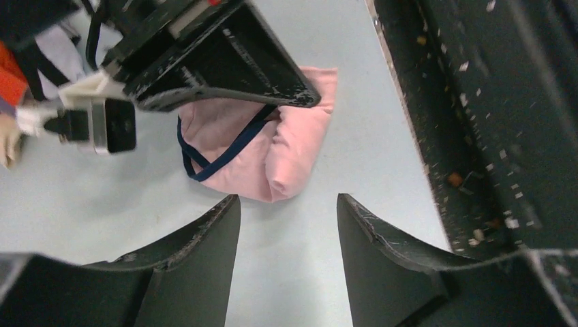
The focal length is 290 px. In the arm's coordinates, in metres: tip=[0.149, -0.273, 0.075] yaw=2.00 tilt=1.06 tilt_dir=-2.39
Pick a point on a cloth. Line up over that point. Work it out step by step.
Cloth: at (249, 143)
Spot straight below the gripper: (336, 199)
Error right in the picture: about -0.067 m
Error up in the picture: about 0.044 m
Picture right, in the arm's axes = (cos(yaw), sin(yaw)) = (cos(2.00), sin(2.00)) = (-0.416, 0.909)
Picture up, in the arm's axes = (-sin(yaw), cos(yaw)) = (-0.909, -0.416)
Move = error right * picture right + error up * picture up = -0.067 * (-0.416, 0.909) + 0.044 * (-0.909, -0.416) = (-0.012, -0.079) m
Target = tip + move = (0.149, -0.273) + (-0.012, -0.079) = (0.137, -0.352) m
Length of the move = sqrt((-0.012)^2 + (-0.079)^2) = 0.080 m
Lined up to begin with (within 0.02 m)? 0.080 >= 0.02, so no
